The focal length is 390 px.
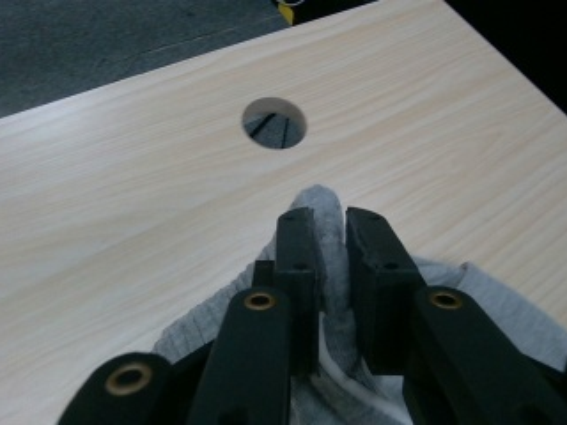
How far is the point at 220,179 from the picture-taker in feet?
0.88

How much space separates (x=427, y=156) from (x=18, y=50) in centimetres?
123.4

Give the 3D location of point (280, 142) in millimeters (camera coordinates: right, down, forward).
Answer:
(-2, -54, 300)

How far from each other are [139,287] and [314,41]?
0.26 meters

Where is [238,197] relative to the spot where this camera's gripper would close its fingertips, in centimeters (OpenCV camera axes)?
(-4.5, -1.8, 15.2)

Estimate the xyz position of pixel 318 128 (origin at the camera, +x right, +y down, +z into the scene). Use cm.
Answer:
(2.7, -6.6, 30.1)

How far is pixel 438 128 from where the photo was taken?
319mm

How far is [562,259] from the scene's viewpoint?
0.28 metres

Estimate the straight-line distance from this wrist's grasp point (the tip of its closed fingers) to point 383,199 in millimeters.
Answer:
179

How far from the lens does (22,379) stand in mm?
201

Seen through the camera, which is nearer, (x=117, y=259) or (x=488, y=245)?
(x=117, y=259)

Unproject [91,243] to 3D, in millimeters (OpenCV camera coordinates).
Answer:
(-116, 19, 237)

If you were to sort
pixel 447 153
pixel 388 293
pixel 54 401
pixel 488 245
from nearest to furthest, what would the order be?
1. pixel 388 293
2. pixel 54 401
3. pixel 488 245
4. pixel 447 153

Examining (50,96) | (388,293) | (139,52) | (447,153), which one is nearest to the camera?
(388,293)

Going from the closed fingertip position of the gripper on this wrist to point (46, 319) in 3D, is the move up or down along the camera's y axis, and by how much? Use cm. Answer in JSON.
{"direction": "down", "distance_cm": 5.1}

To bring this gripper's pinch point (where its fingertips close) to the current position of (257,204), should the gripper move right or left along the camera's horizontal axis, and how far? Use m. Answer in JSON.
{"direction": "left", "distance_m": 0.031}

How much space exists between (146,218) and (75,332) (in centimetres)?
7.6

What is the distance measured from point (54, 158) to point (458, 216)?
28.6cm

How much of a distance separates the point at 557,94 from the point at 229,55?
36.7 centimetres

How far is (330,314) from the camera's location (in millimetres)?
89

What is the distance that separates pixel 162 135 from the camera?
27.8cm

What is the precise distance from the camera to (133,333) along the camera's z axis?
218 mm

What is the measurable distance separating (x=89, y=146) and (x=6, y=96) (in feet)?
3.28

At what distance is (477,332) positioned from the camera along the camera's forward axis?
0.197 ft

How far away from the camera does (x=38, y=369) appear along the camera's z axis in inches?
8.01

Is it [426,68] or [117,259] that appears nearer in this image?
[117,259]

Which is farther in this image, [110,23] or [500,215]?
[110,23]
